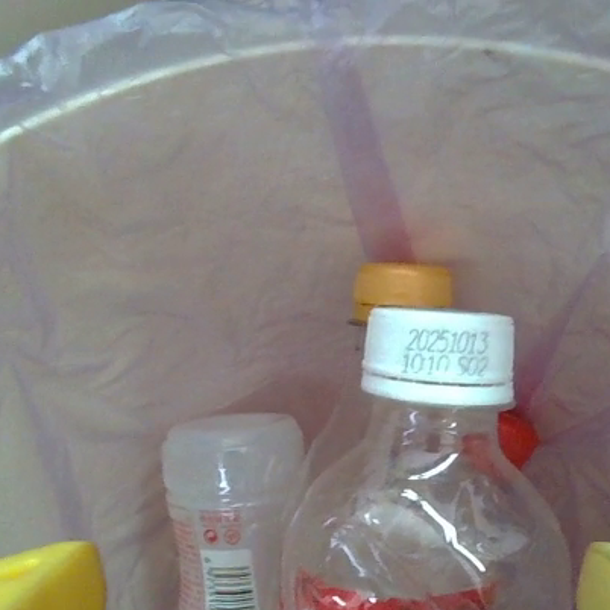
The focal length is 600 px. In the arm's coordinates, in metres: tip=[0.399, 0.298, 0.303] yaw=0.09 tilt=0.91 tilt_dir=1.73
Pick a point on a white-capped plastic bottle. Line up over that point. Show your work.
White-capped plastic bottle: at (421, 512)
Where the gripper would land: (365, 597)
Offset right in the picture ≈ 0.015 m
Offset up in the picture ≈ 0.019 m
Picture right, in the arm's axes = (cos(yaw), sin(yaw)) = (cos(0.09), sin(0.09)) = (0.996, 0.090)
Picture up, in the arm's axes = (-sin(yaw), cos(yaw)) = (-0.090, 0.996)
Move = offset right · picture right + offset up · picture up = 0.015 · (0.996, 0.090) + 0.019 · (-0.090, 0.996) = (0.013, 0.020) m
New position = tip + move = (0.399, 0.298) + (0.013, 0.020) = (0.412, 0.318) m
Distance to move = √(0.013² + 0.020²) = 0.024 m
Already lined up (within 0.02 m)? 0.024 ≥ 0.02, so no
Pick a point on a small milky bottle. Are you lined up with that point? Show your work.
Small milky bottle: at (231, 557)
Where the gripper would land: (365, 597)
Offset right in the picture ≈ -0.053 m
Offset up in the picture ≈ 0.018 m
Picture right, in the arm's axes = (cos(yaw), sin(yaw)) = (cos(0.09), sin(0.09)) = (0.996, 0.090)
Picture up, in the arm's axes = (-sin(yaw), cos(yaw)) = (-0.090, 0.996)
Move = offset right · picture right + offset up · picture up = -0.053 · (0.996, 0.090) + 0.018 · (-0.090, 0.996) = (-0.054, 0.013) m
New position = tip + move = (0.399, 0.298) + (-0.054, 0.013) = (0.345, 0.311) m
Distance to move = √((-0.054)² + 0.013²) = 0.056 m
Lined up (within 0.02 m)? 0.056 ≥ 0.02, so no
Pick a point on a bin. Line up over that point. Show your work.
Bin: at (307, 56)
Where the gripper would land: (365, 597)
Offset right in the picture ≈ -0.007 m
Offset up in the picture ≈ 0.109 m
Picture right, in the arm's axes = (cos(yaw), sin(yaw)) = (cos(0.09), sin(0.09)) = (0.996, 0.090)
Picture up, in the arm's axes = (-sin(yaw), cos(yaw)) = (-0.090, 0.996)
Move = offset right · picture right + offset up · picture up = -0.007 · (0.996, 0.090) + 0.109 · (-0.090, 0.996) = (-0.017, 0.108) m
New position = tip + move = (0.399, 0.298) + (-0.017, 0.108) = (0.382, 0.406) m
Distance to move = √((-0.017)² + 0.108²) = 0.109 m
Already lined up (within 0.02 m)? 0.109 ≥ 0.02, so no
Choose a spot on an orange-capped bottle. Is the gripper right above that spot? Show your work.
Orange-capped bottle: at (401, 284)
Where the gripper would land: (365, 597)
Offset right in the picture ≈ 0.013 m
Offset up in the picture ≈ 0.085 m
Picture right, in the arm's axes = (cos(yaw), sin(yaw)) = (cos(0.09), sin(0.09)) = (0.996, 0.090)
Picture up, in the arm's axes = (-sin(yaw), cos(yaw)) = (-0.090, 0.996)
Move = offset right · picture right + offset up · picture up = 0.013 · (0.996, 0.090) + 0.085 · (-0.090, 0.996) = (0.005, 0.086) m
New position = tip + move = (0.399, 0.298) + (0.005, 0.086) = (0.404, 0.384) m
Distance to move = √(0.005² + 0.086²) = 0.086 m
Lined up (within 0.02 m)? 0.086 ≥ 0.02, so no
